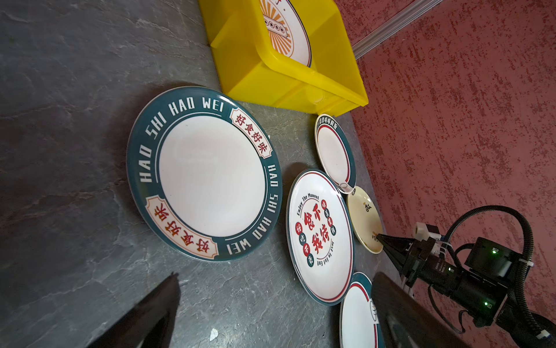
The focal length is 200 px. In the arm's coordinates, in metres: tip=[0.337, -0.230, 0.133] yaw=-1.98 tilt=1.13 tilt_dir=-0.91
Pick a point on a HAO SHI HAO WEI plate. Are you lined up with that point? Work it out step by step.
HAO SHI HAO WEI plate: pixel (204, 175)
Spot straight below the gripper: (175, 278)
Gap right in the image ≈ 0.007 m
Gap up in the image ≈ 0.095 m
Image right, in the arm's axes = (cos(yaw), sin(yaw)) = (cos(-1.98), sin(-1.98)) = (-0.398, -0.917)
Image up, in the arm's axes = (-sin(yaw), cos(yaw)) = (0.917, -0.398)
Move = gap right * image right + gap up * image up = 0.007 * (-0.398, -0.917) + 0.095 * (0.917, -0.398) = (0.084, -0.044) m
Target = tip + move = (0.337, -0.230) + (0.084, -0.044) = (0.421, -0.274) m
Distance to move = sqrt(0.084^2 + (-0.044)^2) = 0.095 m
Lined up (within 0.02 m)? 0.095 >= 0.02, so no
